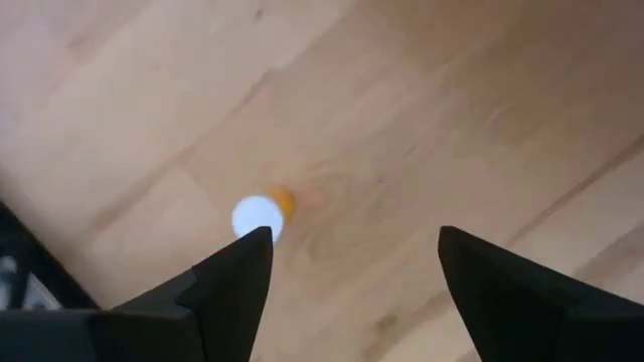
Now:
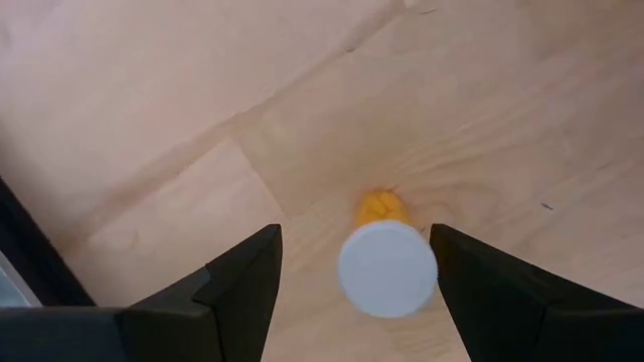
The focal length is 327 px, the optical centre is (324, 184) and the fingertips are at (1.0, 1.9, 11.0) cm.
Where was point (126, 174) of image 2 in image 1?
[107, 200]
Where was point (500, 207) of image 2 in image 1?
[354, 185]
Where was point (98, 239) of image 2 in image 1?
[90, 250]
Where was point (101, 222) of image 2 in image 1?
[91, 238]
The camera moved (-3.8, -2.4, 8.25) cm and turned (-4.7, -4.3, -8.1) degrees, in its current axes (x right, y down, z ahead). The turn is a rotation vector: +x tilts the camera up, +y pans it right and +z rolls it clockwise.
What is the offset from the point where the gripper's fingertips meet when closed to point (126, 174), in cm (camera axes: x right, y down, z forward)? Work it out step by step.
Same point in image 1: (107, 200)
Lens distortion: small
With the camera's turn undone = (107, 200) rotated by (4.7, 4.3, 8.1) degrees = (142, 145)
Parallax in y = 145 − 174 = -29 px
Pixels from centre = 145 − 184 = -39 px
Depth = (focal length × move down − pixels from centre × move ahead) ÷ parallax = (327 × (-2.4) − (-39) × 8.25) ÷ (-29) = (-784.8 − (-321.75)) ÷ (-29) = -463.05 ÷ (-29) = 16.0 cm
Right of the camera = (x − centre x) × depth ÷ focal length = (126 − 324) × 16.0 ÷ 327 = -9.7 cm
Down from the camera = (y − centre y) × depth ÷ focal length = (174 − 184) × 16.0 ÷ 327 = -0.5 cm
Offset = (right, down, depth) − fingertips = (-9.7, -0.5, 16.0) − (1.0, 1.9, 11.0) = (-10.7, -2.4, 5.0) cm
If I closed now, would that point be between the fingertips? no
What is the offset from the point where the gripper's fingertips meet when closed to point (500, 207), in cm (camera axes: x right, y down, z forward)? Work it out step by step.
Same point in image 1: (354, 185)
Lens distortion: small
With the camera's turn undone = (354, 185) rotated by (4.7, 4.3, 8.1) degrees = (380, 164)
Parallax in x = 380 − 500 = -120 px
Pixels from centre = 380 − 324 = 56 px
Depth = (focal length × move right − pixels from centre × move ahead) ÷ parallax = (327 × (-3.8) − 56 × 8.25) ÷ (-120) = (-1242.6 − 462) ÷ (-120) = -1704.6 ÷ (-120) = 14.2 cm
Right of the camera = (x − centre x) × depth ÷ focal length = (500 − 324) × 14.2 ÷ 327 = 7.6 cm
Down from the camera = (y − centre y) × depth ÷ focal length = (207 − 184) × 14.2 ÷ 327 = 1.0 cm
Offset = (right, down, depth) − fingertips = (7.6, 1.0, 14.2) − (1.0, 1.9, 11.0) = (6.6, -0.9, 3.2) cm
If I closed now, would that point be between the fingertips? no
